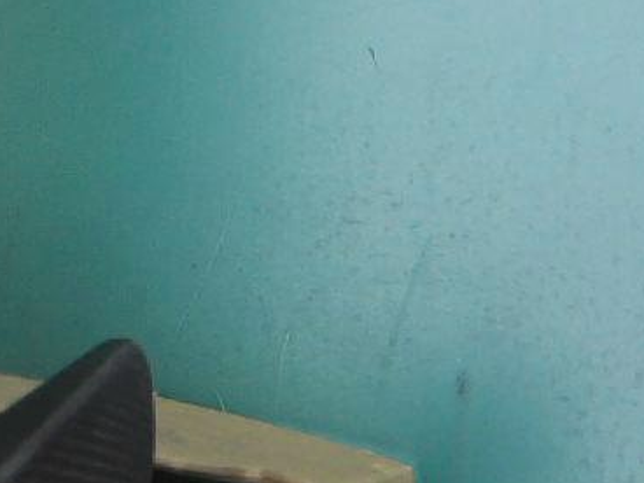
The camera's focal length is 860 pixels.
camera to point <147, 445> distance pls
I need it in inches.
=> ~4.9 in.
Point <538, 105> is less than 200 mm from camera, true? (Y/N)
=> N.
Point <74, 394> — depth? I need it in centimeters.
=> ~10.5 cm.
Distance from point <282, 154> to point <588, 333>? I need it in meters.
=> ~0.145 m.
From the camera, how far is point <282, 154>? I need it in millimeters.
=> ~367 mm.
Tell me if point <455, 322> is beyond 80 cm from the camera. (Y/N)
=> N.
